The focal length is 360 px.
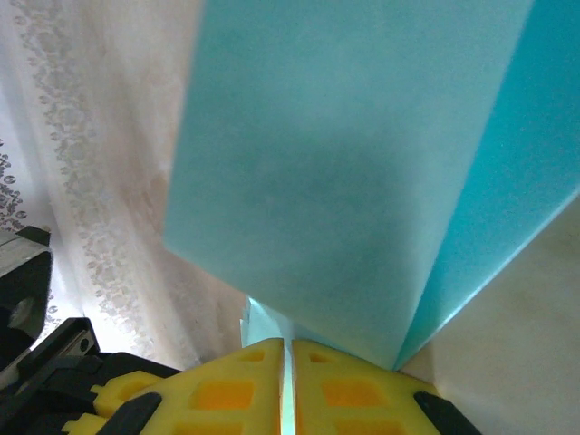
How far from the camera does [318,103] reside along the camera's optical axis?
2.51 inches

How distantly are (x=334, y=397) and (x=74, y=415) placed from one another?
0.109m

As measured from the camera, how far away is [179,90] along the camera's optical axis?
0.369 ft

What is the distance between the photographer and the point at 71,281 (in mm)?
629

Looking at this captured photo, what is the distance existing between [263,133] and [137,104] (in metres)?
0.097

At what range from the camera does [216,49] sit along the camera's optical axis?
0.254 ft

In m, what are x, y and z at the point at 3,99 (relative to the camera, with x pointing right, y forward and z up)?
(-0.442, 0.544, 0.188)

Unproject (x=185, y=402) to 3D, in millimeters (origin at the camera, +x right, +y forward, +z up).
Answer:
(-18, 61, -31)

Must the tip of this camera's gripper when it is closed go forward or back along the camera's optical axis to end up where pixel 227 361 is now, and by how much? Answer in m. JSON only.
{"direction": "back", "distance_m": 0.017}

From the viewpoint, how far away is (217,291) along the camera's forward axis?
0.132m

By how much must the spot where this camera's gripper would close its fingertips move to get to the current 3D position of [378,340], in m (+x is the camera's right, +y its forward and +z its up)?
(0.017, -0.021, 0.011)

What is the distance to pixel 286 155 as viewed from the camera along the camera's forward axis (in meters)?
0.071

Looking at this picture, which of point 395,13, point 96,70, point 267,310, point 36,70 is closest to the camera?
point 395,13

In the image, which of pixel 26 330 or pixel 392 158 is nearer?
pixel 392 158

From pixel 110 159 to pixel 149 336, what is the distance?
125 millimetres

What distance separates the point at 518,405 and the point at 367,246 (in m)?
0.033

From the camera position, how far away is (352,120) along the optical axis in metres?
0.060

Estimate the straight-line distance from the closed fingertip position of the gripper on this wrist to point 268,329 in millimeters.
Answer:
11

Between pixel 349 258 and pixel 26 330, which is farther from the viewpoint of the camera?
pixel 26 330

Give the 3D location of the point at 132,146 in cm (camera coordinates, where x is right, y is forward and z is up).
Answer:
(-7.3, 16.5, 3.5)

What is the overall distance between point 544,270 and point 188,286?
0.137m

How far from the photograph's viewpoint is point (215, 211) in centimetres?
9.0

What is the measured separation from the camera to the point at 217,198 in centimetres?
8.8

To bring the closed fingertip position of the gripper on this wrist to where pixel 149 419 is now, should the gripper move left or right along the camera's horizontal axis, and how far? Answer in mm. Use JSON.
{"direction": "left", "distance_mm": 23}

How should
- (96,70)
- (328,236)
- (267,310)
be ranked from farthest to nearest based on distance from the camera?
1. (96,70)
2. (267,310)
3. (328,236)

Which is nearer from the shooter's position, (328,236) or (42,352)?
(328,236)
